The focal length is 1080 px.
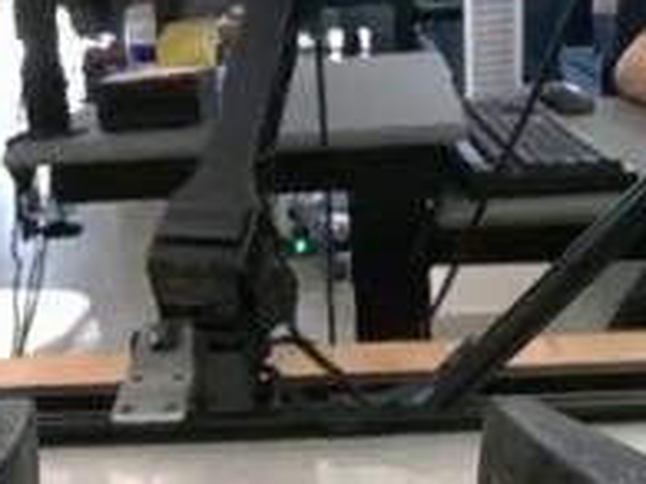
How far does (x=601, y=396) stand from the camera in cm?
75.0

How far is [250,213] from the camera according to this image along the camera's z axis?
704 mm

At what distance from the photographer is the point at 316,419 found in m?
0.72

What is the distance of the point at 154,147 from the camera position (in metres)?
1.04

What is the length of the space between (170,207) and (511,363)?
11.18 inches

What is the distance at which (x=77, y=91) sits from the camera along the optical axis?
1102 millimetres

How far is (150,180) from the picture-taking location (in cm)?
104.3

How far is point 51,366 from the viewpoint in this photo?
83.1 cm

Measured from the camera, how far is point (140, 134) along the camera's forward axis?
3.501 feet

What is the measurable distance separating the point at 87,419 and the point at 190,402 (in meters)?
0.07

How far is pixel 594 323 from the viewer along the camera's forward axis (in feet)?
3.02

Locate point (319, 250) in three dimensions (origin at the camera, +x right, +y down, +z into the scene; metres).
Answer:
(-0.008, 0.009, 1.069)

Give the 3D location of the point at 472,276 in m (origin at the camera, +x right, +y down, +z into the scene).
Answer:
(0.138, 0.034, 1.063)

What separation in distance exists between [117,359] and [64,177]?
28.2 centimetres

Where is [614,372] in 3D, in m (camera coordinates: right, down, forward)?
(0.199, 0.092, 0.780)
